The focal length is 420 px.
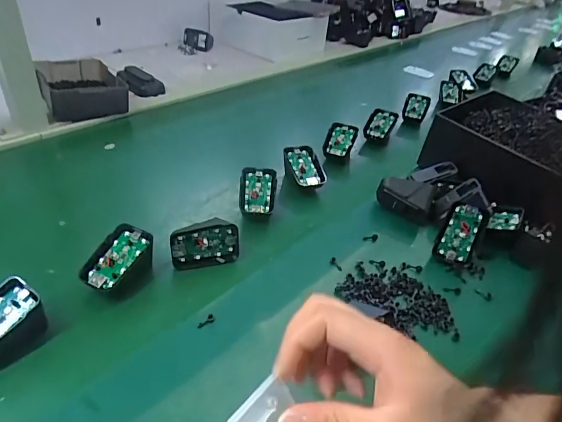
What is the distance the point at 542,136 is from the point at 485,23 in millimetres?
1364

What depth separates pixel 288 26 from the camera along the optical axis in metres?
0.901

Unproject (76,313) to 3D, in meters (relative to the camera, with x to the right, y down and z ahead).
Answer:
(-0.182, 0.092, 0.377)

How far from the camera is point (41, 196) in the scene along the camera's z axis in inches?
23.99

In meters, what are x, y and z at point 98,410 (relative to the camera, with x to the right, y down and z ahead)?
(-0.135, 0.147, 0.313)

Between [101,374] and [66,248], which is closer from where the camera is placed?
[101,374]

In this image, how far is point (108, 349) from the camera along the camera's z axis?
35.2cm

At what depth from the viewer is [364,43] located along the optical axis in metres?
1.128

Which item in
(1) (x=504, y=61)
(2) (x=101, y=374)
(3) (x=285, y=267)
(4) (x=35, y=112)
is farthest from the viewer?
(1) (x=504, y=61)

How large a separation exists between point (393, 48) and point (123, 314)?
1109 millimetres

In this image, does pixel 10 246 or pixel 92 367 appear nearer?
pixel 92 367

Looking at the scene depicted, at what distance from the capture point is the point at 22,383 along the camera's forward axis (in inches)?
12.79

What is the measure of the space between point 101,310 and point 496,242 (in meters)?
0.434

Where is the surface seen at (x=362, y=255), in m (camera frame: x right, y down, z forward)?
(0.093, 0.050, 0.481)

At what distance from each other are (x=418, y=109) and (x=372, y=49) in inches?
17.09

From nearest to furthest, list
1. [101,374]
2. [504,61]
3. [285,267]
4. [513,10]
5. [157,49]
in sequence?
[101,374] < [285,267] < [157,49] < [504,61] < [513,10]

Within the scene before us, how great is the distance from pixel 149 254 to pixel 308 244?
0.179 m

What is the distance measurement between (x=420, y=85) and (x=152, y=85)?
0.688 metres

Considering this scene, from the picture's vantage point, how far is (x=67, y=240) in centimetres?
65.2

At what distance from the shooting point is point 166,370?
0.347m

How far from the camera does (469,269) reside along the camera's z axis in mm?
473

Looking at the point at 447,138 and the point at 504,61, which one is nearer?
the point at 447,138

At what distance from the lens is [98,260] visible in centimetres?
40.3
